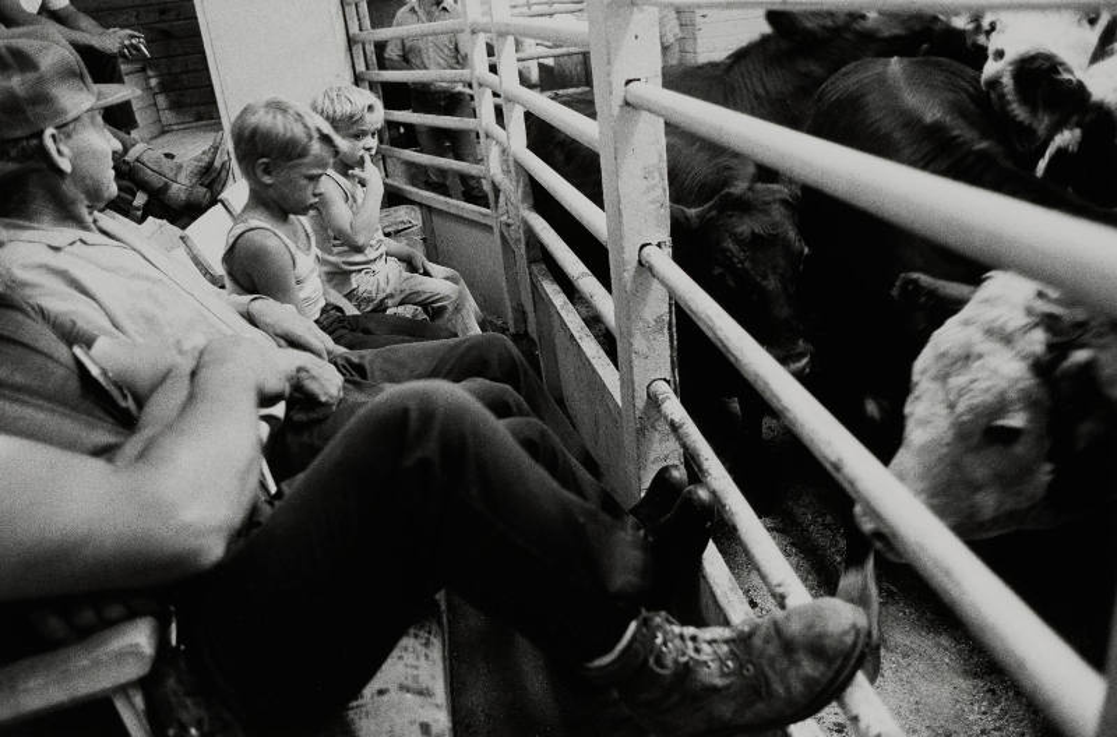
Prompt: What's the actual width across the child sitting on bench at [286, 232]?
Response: 1.1 feet

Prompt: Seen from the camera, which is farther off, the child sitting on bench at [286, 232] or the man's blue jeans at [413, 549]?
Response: The child sitting on bench

